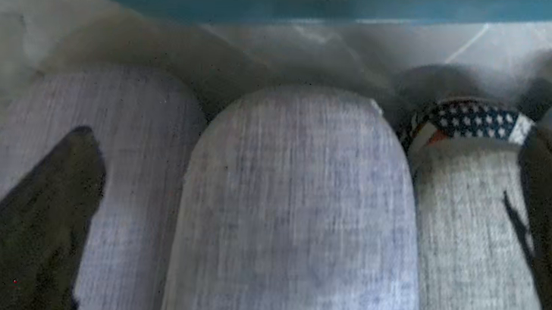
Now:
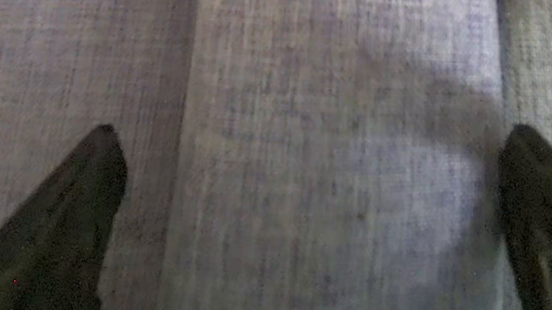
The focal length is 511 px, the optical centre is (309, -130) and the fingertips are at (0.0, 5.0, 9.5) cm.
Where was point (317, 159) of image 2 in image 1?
out of view
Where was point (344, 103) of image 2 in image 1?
out of view
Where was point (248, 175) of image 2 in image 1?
out of view
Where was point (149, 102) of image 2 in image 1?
[126, 299]
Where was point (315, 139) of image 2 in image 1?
out of view
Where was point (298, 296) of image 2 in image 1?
out of view
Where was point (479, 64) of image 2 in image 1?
[400, 271]
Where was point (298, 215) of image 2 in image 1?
out of view
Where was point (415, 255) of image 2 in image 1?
out of view
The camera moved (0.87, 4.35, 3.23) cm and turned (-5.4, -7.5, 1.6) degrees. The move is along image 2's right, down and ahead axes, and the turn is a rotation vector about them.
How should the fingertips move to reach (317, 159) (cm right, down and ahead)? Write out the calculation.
In image 1: out of view, so can't triangulate
Depth by eye ≈ 8.4 cm
Right of the camera ≈ 0.1 cm
Down from the camera ≈ 4.5 cm
From the fingertips = (right, down, depth) - fingertips = (0.1, 4.5, 8.4) - (0.0, 5.0, 9.5) = (0.1, -0.5, -1.1) cm
Between the fingers? maybe
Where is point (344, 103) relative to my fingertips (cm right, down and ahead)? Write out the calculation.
In image 1: out of view, so can't triangulate
Depth by eye ≈ 8.6 cm
Right of the camera ≈ 0.6 cm
Down from the camera ≈ 3.7 cm
From the fingertips = (right, down, depth) - fingertips = (0.6, 3.7, 8.6) - (0.0, 5.0, 9.5) = (0.6, -1.3, -0.9) cm
Between the fingers? maybe
